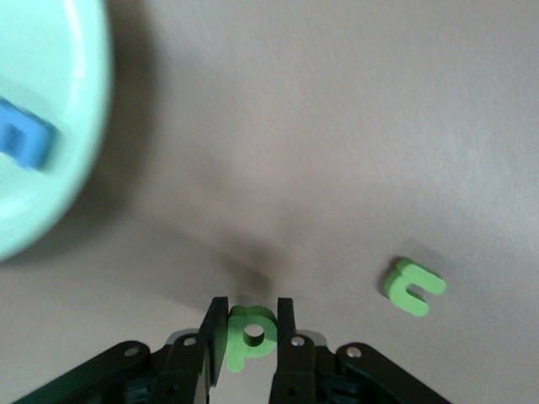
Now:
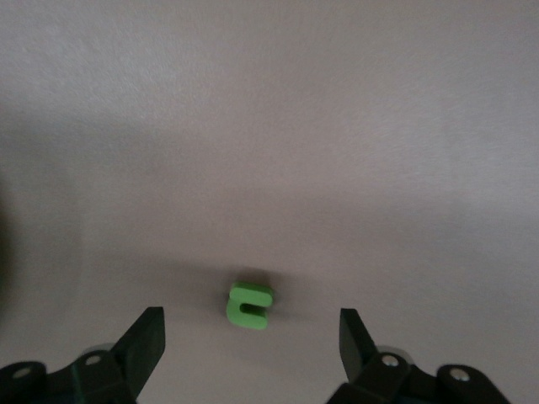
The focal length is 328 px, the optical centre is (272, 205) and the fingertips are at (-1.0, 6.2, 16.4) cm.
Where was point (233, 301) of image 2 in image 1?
[403, 280]
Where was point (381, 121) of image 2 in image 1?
out of view
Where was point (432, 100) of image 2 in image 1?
out of view
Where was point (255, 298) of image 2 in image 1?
[428, 281]
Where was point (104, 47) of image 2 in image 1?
out of view
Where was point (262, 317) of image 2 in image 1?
[424, 303]
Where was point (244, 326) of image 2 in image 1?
[403, 309]
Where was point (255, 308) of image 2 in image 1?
[420, 292]
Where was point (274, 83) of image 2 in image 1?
out of view
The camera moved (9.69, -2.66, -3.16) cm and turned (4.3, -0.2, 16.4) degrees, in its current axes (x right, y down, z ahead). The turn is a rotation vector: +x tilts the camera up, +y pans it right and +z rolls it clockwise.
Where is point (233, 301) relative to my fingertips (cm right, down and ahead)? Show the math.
Match in image 1: (403, 280)
Lens distortion: small
Corrected for the turn = (403, 280) rotated by (-4.3, 0.2, -16.4) degrees = (426, 265)
Parallax in x = 426 - 233 = 193 px
Pixels from centre = 426 - 272 = 154 px
Depth = (focal length * move right - pixels from centre * move ahead) / parallax = (328 * 9.69 - 154 * (-3.16)) / 193 = (3178.32 - (-486.64)) / 193 = 3664.96 / 193 = 19.0 cm
Right of the camera = (x - centre x) * depth / focal length = (233 - 272) * 19.0 / 328 = -2.3 cm
Down from the camera = (y - centre y) * depth / focal length = (301 - 205) * 19.0 / 328 = 5.6 cm
From the fingertips = (right, down, depth) - fingertips = (-2.3, 5.6, 19.0) - (-1.0, 6.2, 16.4) = (-1.3, -0.6, 2.6) cm
If I closed now, would that point be between the fingertips? no
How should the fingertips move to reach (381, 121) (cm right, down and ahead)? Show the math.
Match in image 1: out of view, so can't triangulate
Depth: about 17.3 cm
Right of the camera = (x - centre x) * depth / focal length = (381 - 272) * 17.3 / 328 = 5.7 cm
Down from the camera = (y - centre y) * depth / focal length = (121 - 205) * 17.3 / 328 = -4.4 cm
From the fingertips = (right, down, depth) - fingertips = (5.7, -4.4, 17.3) - (-1.0, 6.2, 16.4) = (6.7, -10.6, 0.9) cm
If I closed now, would that point be between the fingertips? no
